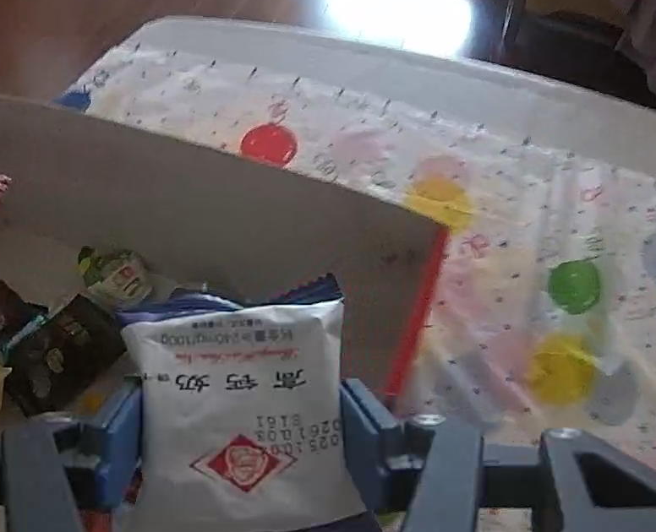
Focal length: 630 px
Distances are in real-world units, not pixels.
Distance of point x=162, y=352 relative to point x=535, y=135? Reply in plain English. The Euclidean distance from point x=535, y=135 to point x=162, y=352 measures 415 mm.
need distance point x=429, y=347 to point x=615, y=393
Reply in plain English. Straight-line distance, point x=429, y=347 to point x=615, y=393: 117 mm.
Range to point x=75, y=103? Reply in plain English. In camera coordinates, point x=75, y=103 has a depth of 471 mm.
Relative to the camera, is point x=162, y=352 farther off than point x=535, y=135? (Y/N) N
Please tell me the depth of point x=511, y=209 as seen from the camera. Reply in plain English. From the viewpoint of this photo, point x=511, y=209 is 425 mm away.
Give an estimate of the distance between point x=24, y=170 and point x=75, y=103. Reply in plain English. The distance of point x=24, y=170 from point x=75, y=103 is about 154 mm.
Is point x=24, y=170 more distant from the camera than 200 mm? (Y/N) Y
